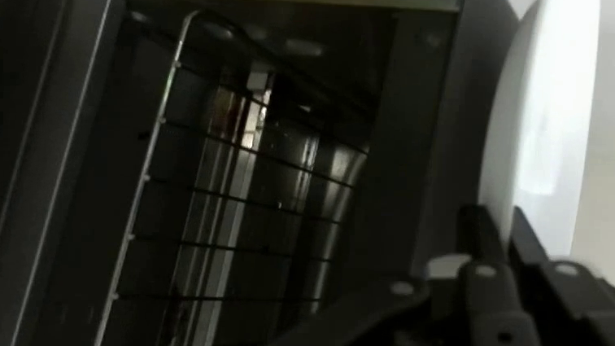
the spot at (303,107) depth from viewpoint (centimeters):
37.8
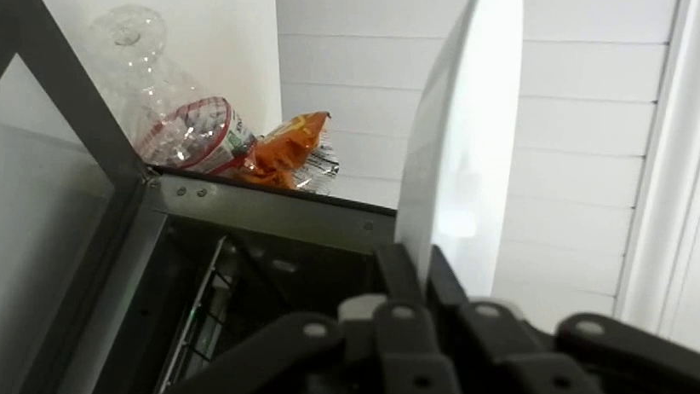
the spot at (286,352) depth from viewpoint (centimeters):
11.1
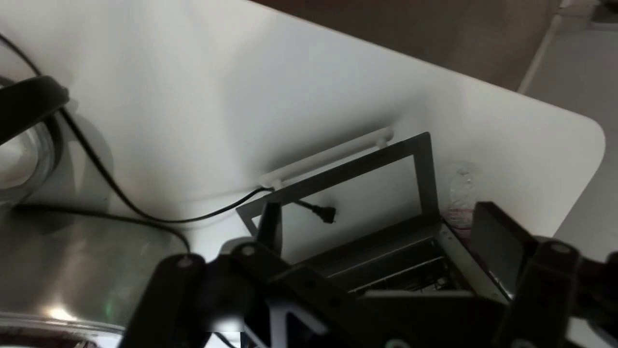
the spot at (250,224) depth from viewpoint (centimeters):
49.9
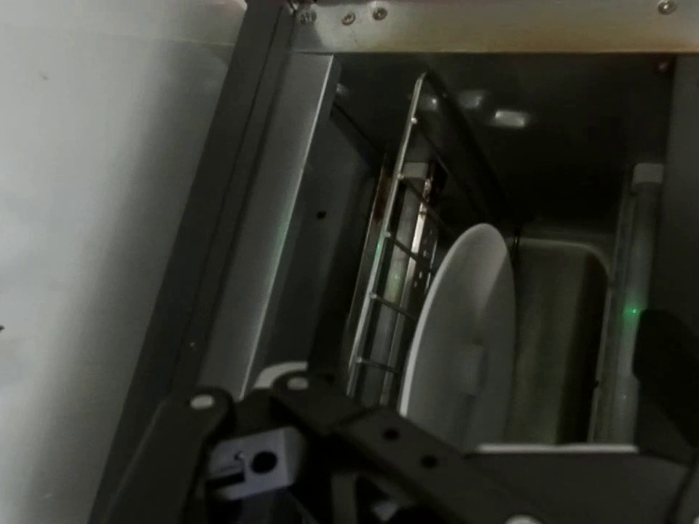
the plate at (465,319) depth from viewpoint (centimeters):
26.7
